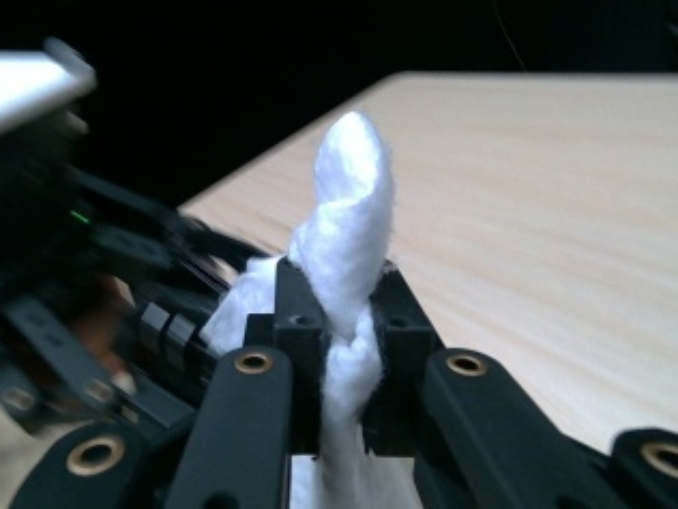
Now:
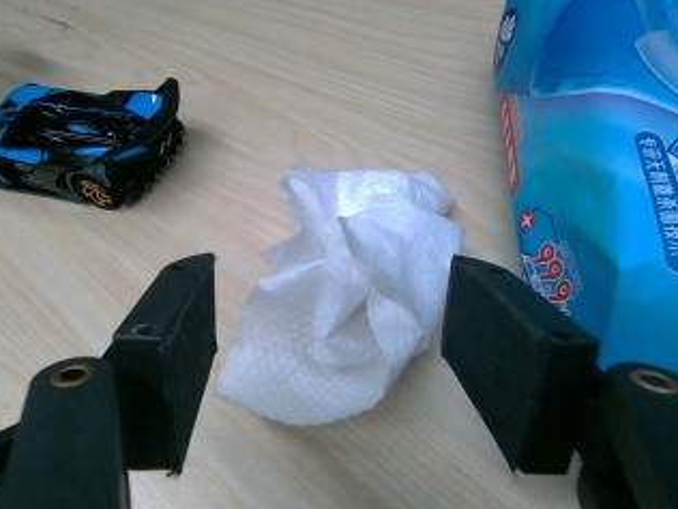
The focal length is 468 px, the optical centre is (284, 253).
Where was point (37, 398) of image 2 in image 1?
on the gripper
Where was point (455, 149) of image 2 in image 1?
out of view
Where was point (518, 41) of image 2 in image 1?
out of view
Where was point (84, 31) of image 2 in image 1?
hidden
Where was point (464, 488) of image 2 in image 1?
out of view
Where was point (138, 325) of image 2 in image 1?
on the gripper
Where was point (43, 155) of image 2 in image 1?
out of view
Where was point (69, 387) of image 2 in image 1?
on the gripper
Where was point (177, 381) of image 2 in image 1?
on the gripper
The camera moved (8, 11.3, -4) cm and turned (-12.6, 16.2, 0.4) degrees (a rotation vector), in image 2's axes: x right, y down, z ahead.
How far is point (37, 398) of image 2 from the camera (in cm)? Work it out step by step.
Match in image 1: it moves with the camera, so can't triangulate
Depth by eye ≈ 5.9 cm
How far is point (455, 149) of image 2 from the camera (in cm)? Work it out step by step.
Match in image 1: out of view, so can't triangulate
Depth by eye ≈ 22.2 cm
